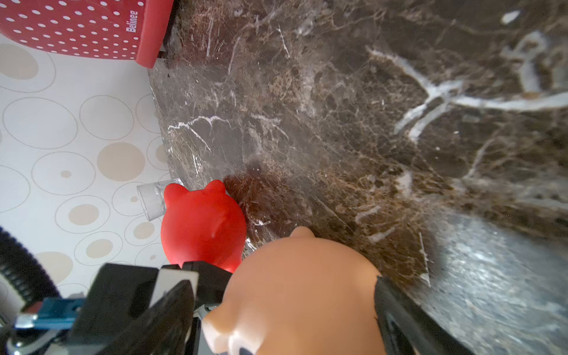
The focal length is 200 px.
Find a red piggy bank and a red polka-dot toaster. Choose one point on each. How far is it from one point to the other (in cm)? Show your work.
Red piggy bank: at (204, 224), depth ≈ 23.1 cm
Red polka-dot toaster: at (111, 28), depth ≈ 27.2 cm
Offset in the image plane ≈ 28.1 cm
Depth offset = 27.2 - 23.1 = 4.1 cm
Distance = sqrt(offset in the image plane^2 + depth offset^2) = sqrt(28.1^2 + 4.1^2) = 28.4 cm
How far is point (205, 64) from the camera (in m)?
0.261
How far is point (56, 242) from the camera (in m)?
0.511
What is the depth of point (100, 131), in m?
0.505
